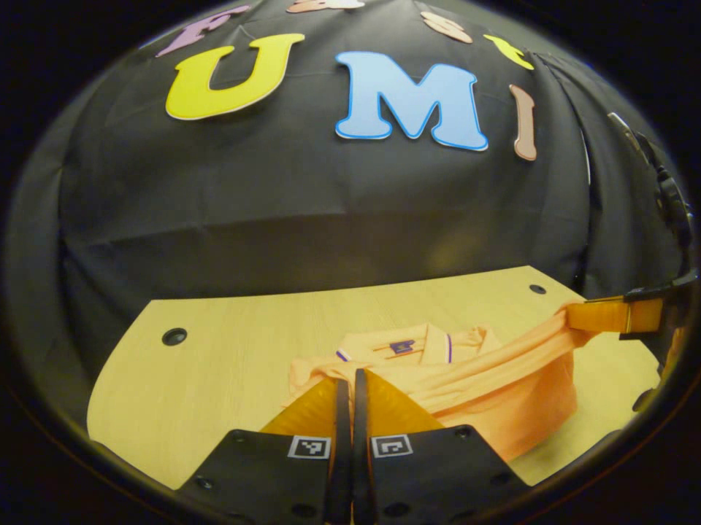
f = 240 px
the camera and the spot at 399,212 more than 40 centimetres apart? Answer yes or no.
Yes
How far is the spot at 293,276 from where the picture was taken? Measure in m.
0.531 metres
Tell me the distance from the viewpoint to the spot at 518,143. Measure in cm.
48.0 centimetres
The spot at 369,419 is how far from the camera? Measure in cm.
8.2 centimetres
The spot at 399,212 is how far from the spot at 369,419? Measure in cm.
49.3 centimetres
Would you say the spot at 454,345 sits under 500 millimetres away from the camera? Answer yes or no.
Yes
